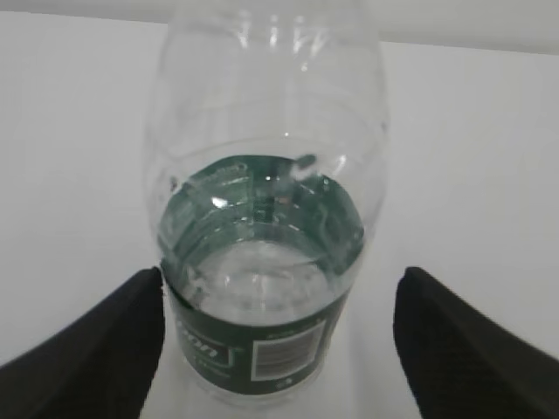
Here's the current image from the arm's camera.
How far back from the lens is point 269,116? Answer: 29.2 cm or so.
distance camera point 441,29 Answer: Close to 37.7 cm.
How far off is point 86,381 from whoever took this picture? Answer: Estimated at 7.4 cm.
